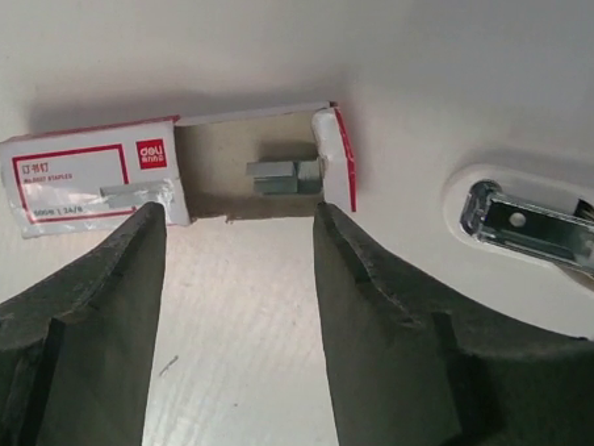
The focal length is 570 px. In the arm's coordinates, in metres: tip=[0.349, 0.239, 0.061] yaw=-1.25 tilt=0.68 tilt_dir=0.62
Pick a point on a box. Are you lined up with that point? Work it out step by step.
Box: at (242, 166)
Spot straight below the gripper: (269, 165)
Error right in the image: about -0.011 m
Error up in the image: about -0.003 m
Image right, in the arm's axes = (cos(yaw), sin(yaw)) = (cos(-1.25), sin(-1.25)) = (0.315, -0.949)
Image up, in the arm's axes = (-sin(yaw), cos(yaw)) = (0.949, 0.315)
Move = error right * image right + error up * image up = -0.011 * (0.315, -0.949) + (-0.003) * (0.949, 0.315) = (-0.006, 0.009) m
New position = tip + move = (0.349, 0.239) + (-0.006, 0.009) = (0.343, 0.248) m
Distance to move = sqrt((-0.006)^2 + 0.009^2) = 0.011 m
Lined up (within 0.02 m)? 0.011 < 0.02, so yes
